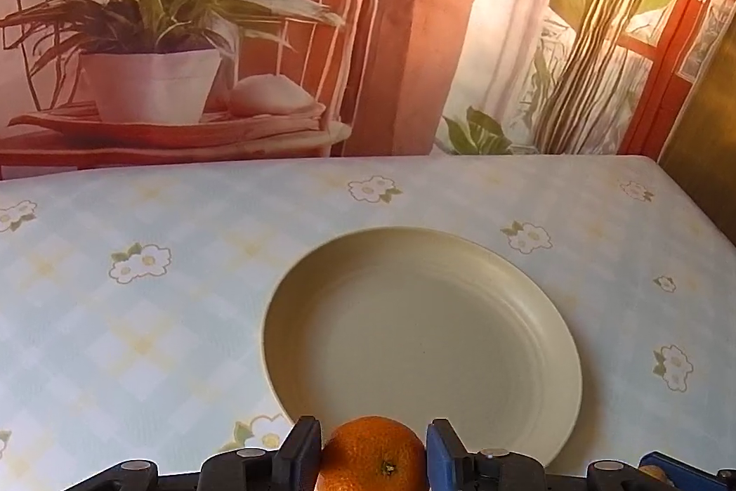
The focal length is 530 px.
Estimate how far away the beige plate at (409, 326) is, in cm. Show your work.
True size ≈ 19.7 cm
Edges: (265, 315), (579, 360)
Apparent size = √((579 − 265)² + (360 − 315)²) = 317 px
Distance from the camera = focal length × true size ÷ apparent size = 530 × 19.7 ÷ 317 = 32.9 cm
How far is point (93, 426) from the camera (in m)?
0.26
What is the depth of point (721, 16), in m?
0.52
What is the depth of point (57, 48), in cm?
39.3
